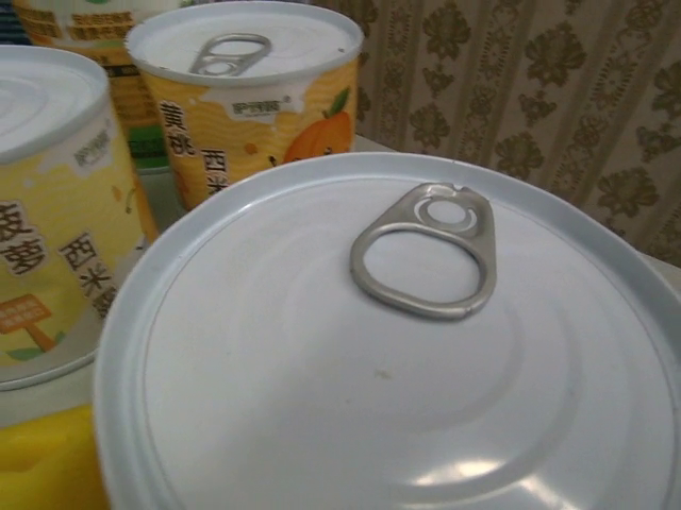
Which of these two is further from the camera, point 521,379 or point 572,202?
point 572,202

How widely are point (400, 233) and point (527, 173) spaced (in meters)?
0.541

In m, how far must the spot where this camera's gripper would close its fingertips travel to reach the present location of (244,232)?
0.052

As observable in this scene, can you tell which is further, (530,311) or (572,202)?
(572,202)

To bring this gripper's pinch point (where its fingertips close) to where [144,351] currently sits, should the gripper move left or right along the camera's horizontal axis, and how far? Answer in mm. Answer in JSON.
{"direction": "left", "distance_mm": 40}

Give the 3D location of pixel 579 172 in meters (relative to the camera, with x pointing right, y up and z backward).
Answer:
(0.309, 0.109, -0.540)

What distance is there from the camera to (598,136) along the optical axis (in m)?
0.503

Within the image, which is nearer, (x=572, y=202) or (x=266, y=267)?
(x=266, y=267)

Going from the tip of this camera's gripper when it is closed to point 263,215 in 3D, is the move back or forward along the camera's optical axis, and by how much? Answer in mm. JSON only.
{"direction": "forward", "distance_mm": 22}

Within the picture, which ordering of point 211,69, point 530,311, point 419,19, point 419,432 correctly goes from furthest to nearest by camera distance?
point 419,19 → point 211,69 → point 530,311 → point 419,432

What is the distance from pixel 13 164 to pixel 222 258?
0.045 meters

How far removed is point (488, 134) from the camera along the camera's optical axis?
0.585 m

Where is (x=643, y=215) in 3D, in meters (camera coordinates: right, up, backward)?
(0.381, 0.052, -0.522)

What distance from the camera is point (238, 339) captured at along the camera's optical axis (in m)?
0.086

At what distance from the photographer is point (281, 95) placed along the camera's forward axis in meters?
0.115

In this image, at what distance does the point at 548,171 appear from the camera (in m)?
0.564

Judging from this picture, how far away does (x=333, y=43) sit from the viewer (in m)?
0.134

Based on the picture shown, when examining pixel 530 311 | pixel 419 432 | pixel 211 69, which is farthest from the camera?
pixel 211 69

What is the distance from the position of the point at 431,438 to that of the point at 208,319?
5.1cm

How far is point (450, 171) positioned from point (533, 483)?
0.092m

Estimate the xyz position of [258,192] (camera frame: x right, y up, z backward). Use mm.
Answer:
(-25, 18, -119)

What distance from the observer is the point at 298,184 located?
0.126 meters

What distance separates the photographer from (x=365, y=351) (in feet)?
0.284

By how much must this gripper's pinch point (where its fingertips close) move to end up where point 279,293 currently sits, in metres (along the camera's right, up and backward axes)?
(-0.017, 0.026, -0.002)

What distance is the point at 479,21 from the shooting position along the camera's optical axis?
511 mm

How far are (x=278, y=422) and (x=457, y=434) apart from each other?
3.2 cm
